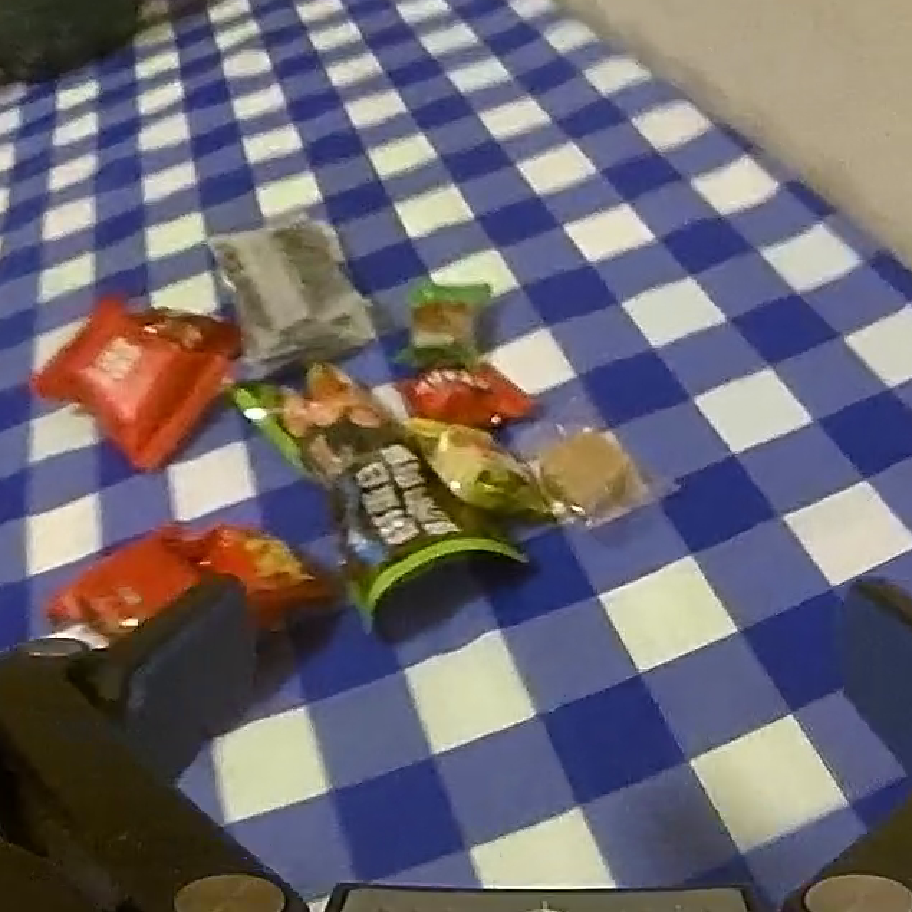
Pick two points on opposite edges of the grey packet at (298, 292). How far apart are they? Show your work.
Actual size: about 4.3 cm
Opposite edges: (235, 311), (349, 278)
Size in the image = sqrt((349 - 235)^2 + (311 - 278)^2) = 119 px
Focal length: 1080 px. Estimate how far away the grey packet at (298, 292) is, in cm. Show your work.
Depth = focal length * actual size / size in the image = 1080 * 4.3 / 119 = 39.0 cm
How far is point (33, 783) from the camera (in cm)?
7.1
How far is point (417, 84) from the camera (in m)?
0.538
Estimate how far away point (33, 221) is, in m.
0.502
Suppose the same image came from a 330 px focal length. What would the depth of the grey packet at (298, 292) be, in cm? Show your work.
Depth = focal length * actual size / size in the image = 330 * 4.3 / 119 = 11.9 cm
